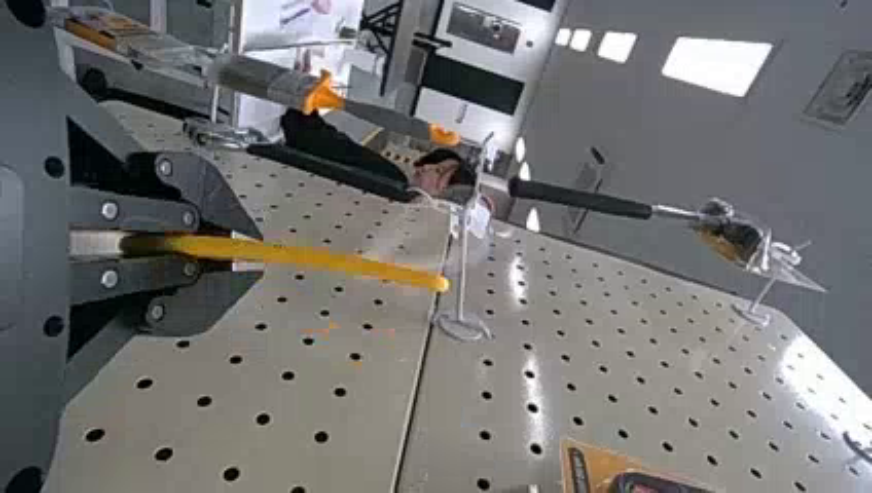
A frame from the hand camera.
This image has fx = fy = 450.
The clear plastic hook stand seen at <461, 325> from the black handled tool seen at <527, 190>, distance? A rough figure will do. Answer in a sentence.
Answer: The black handled tool seen at <527, 190> lies at a distance from the clear plastic hook stand seen at <461, 325> of about 6 in.
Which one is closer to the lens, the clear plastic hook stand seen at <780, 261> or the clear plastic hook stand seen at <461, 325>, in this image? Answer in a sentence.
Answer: Looking at the clear plastic hook stand seen at <780, 261> and the clear plastic hook stand seen at <461, 325>, the camera sits closer to the clear plastic hook stand seen at <461, 325>.
